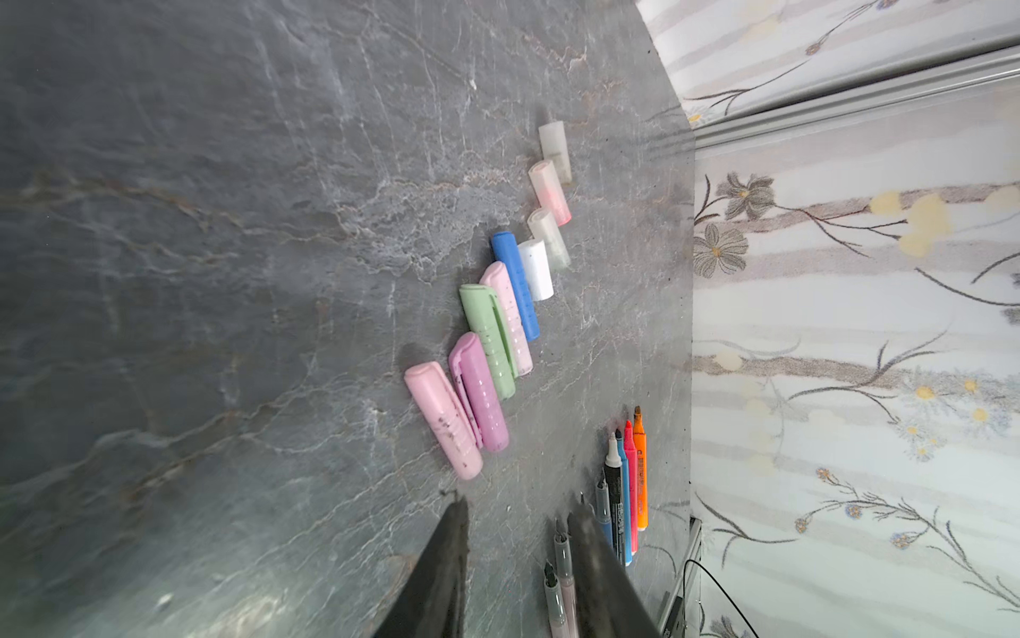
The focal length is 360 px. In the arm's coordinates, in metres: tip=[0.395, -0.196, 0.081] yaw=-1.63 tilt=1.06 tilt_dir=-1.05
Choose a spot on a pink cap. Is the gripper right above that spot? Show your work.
Pink cap: pixel (442, 426)
Where the gripper would land: (372, 466)
Error right in the picture ≈ 0.025 m
Error up in the picture ≈ 0.010 m
Picture right, in the arm's axes = (cos(yaw), sin(yaw)) = (cos(-1.63), sin(-1.63)) = (-0.059, -0.998)
Picture up, in the arm's axes = (-sin(yaw), cos(yaw)) = (0.998, -0.059)
Move = error right · picture right + error up · picture up = 0.025 · (-0.059, -0.998) + 0.010 · (0.998, -0.059) = (0.009, -0.026) m
Goal = tip + move = (0.395, -0.196) + (0.009, -0.026) = (0.404, -0.222) m
Distance to move = √(0.009² + (-0.026)²) = 0.028 m
Lined up (within 0.02 m)? 0.028 ≥ 0.02, so no
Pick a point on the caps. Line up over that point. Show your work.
Caps: pixel (490, 343)
Where the gripper would land: (372, 466)
Error right in the picture ≈ 0.054 m
Error up in the picture ≈ 0.040 m
Picture right, in the arm's axes = (cos(yaw), sin(yaw)) = (cos(-1.63), sin(-1.63)) = (-0.059, -0.998)
Picture up, in the arm's axes = (-sin(yaw), cos(yaw)) = (0.998, -0.059)
Move = error right · picture right + error up · picture up = 0.054 · (-0.059, -0.998) + 0.040 · (0.998, -0.059) = (0.037, -0.056) m
Goal = tip + move = (0.395, -0.196) + (0.037, -0.056) = (0.432, -0.252) m
Distance to move = √(0.037² + (-0.056)²) = 0.067 m
Lined up to begin with (within 0.02 m)? 0.067 ≥ 0.02, so no
